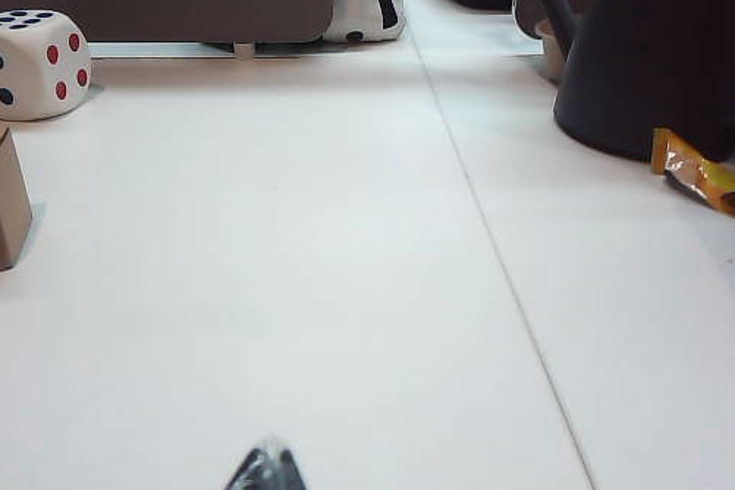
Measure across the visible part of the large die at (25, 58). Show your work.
Real span: about 10.3 cm
Endpoints: (25, 11), (25, 119)
Span in the image = 119 - 11 = 108 px
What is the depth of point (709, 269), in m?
0.401
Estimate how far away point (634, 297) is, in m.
0.378
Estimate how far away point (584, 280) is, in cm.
39.1
